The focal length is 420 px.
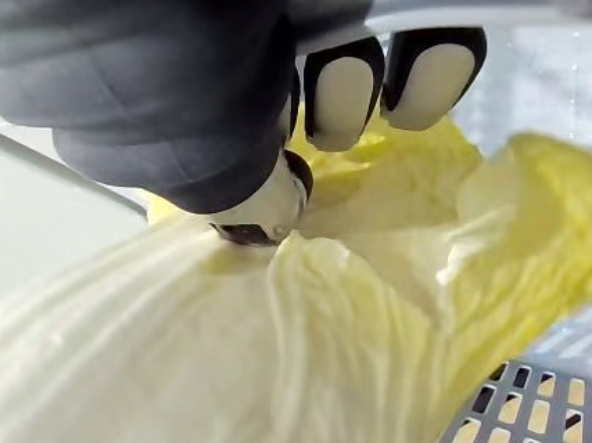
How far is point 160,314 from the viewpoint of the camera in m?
0.099

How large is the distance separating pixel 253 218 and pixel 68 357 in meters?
0.051

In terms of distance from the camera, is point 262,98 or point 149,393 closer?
point 262,98

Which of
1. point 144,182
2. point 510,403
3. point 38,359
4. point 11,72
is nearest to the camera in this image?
point 11,72

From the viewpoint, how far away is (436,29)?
3.11 inches

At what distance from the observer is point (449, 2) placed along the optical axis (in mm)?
63

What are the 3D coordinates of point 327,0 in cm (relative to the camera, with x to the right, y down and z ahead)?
(0.5, -3.3, 6.1)

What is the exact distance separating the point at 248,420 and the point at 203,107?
0.090 metres

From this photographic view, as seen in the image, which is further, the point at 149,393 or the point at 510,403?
the point at 510,403

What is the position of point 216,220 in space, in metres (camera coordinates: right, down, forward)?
(-0.019, 0.000, 0.100)

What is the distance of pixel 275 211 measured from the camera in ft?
0.333

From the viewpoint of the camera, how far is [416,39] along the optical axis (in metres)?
0.082

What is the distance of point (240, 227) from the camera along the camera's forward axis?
0.346 feet

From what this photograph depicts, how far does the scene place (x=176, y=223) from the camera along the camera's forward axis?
0.392 ft

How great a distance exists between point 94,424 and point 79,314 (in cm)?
2.7

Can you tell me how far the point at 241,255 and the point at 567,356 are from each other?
0.857 ft

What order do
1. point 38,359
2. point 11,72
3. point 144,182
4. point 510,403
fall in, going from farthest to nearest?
1. point 510,403
2. point 38,359
3. point 144,182
4. point 11,72

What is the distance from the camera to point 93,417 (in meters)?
0.099

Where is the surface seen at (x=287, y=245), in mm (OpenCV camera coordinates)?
(-2, 6, 116)

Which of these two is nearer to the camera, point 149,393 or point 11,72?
point 11,72

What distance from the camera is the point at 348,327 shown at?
0.112 meters

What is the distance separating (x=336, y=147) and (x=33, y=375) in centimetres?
9.3

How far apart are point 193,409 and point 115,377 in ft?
0.092
